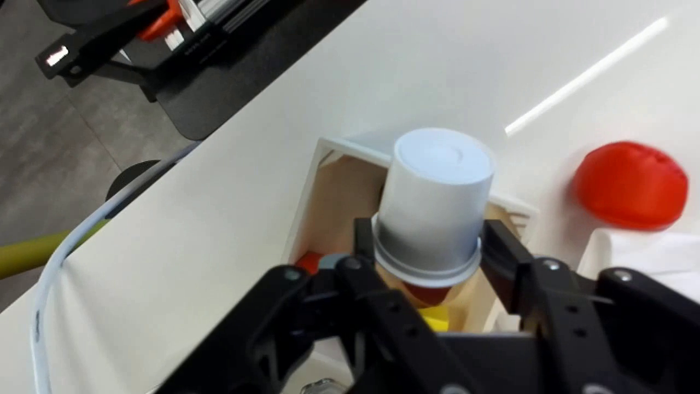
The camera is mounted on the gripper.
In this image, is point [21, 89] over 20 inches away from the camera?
Yes.
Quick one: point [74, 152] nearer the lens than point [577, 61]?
No.
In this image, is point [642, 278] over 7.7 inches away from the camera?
No.
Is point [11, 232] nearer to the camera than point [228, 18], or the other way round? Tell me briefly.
Point [228, 18], I think.
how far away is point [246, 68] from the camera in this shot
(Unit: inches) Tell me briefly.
Roughly 13 inches from the viewpoint.
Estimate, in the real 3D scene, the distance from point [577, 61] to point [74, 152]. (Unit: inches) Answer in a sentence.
My estimate is 63 inches.
